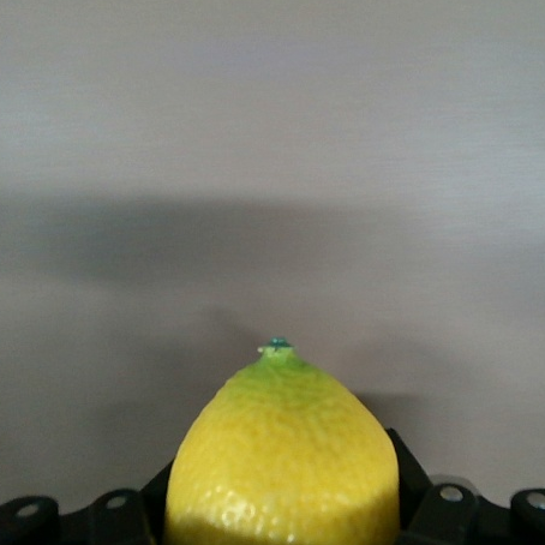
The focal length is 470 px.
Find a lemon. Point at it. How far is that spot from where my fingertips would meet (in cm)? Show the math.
Where the fingertips would meet: at (300, 443), depth: about 16.4 cm
Lemon: at (283, 473), depth: about 10.5 cm
Ahead = object depth - fingertip depth = 10.5 - 16.4 = -5.9 cm
Right of the fingertips: about 0.0 cm
Down from the fingertips: about -1.4 cm
Distance = sqrt(ahead^2 + right^2 + down^2) = sqrt((-5.9)^2 + 0.0^2 + (-1.4)^2) = 6.1 cm
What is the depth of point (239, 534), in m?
0.100
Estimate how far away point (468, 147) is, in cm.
16.6
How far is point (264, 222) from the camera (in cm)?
17.2
